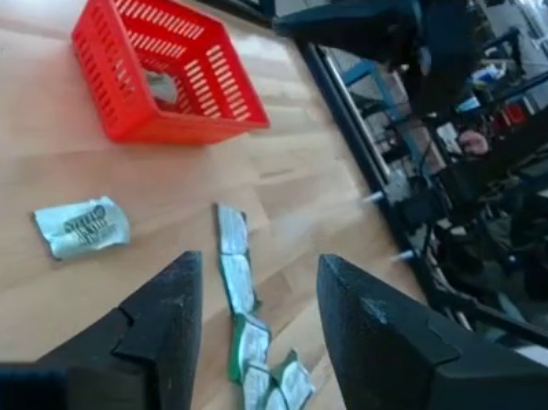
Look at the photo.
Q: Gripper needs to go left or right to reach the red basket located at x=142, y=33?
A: Left.
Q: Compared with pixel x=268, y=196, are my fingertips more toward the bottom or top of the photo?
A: Bottom.
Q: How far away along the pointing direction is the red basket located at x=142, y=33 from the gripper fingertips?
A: About 28.8 cm.
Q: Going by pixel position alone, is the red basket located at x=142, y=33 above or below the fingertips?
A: Above.
